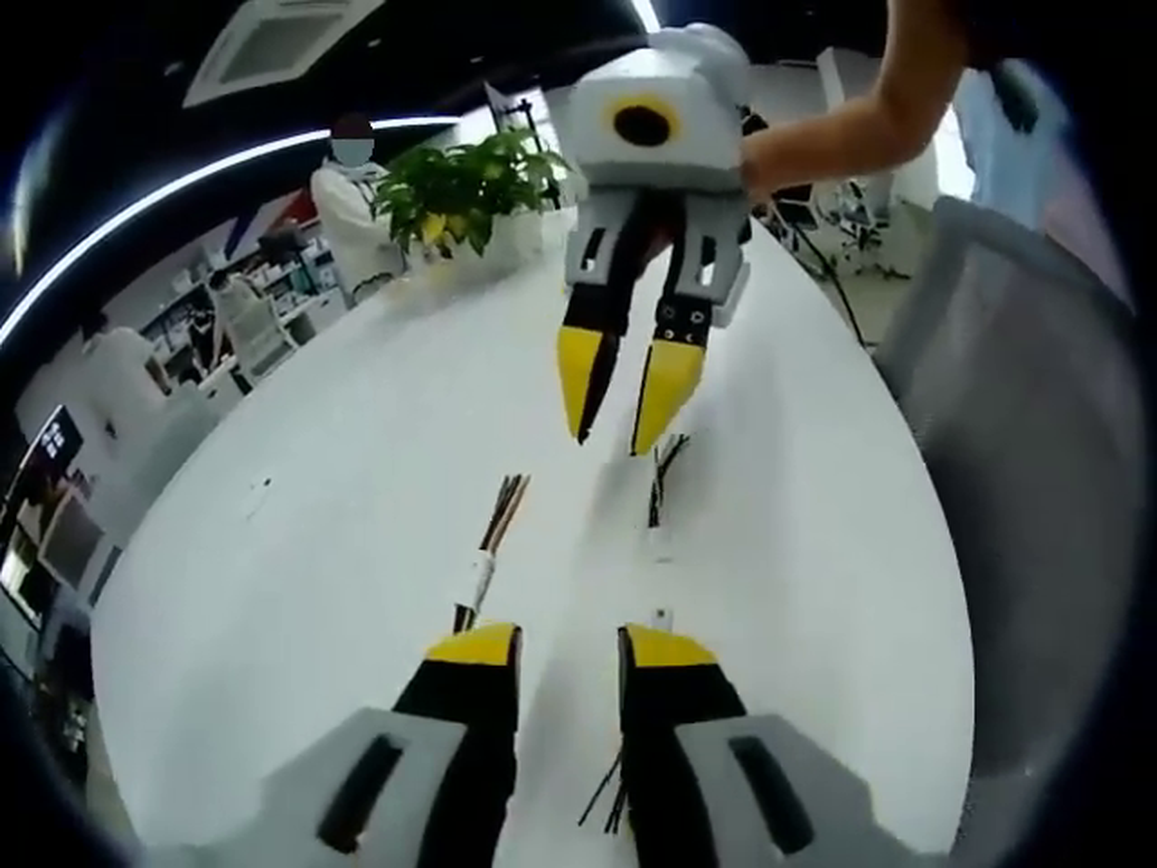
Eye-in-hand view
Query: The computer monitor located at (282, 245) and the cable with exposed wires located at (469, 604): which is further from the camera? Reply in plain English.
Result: The computer monitor lies farther out.
